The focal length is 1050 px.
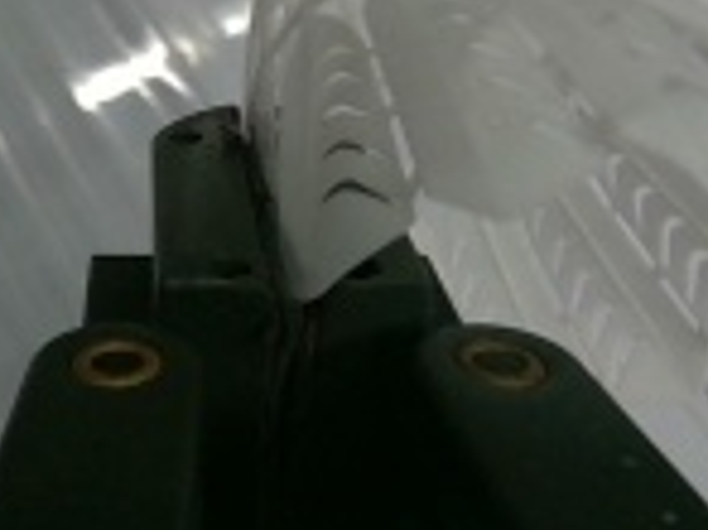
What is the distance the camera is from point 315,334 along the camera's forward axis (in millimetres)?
85

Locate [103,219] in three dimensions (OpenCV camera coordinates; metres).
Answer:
(-0.047, -0.008, 0.191)

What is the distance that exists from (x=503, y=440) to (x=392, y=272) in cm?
2.3

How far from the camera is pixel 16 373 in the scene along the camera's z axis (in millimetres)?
179

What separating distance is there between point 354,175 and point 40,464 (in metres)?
0.040

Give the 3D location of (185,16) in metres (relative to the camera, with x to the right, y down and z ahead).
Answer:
(-0.034, -0.050, 0.206)

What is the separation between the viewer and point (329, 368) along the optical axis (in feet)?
0.277

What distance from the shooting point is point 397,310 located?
8.8cm

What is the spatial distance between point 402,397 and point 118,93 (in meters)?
0.132

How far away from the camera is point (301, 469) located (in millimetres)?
86

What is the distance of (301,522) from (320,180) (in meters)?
0.029

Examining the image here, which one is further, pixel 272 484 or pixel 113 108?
pixel 113 108

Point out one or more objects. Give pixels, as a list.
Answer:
- white plastic shuttlecock [479, 69]

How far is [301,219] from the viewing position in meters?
0.092

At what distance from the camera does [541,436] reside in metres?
0.072

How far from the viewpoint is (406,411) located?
80mm

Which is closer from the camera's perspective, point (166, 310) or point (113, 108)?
point (166, 310)
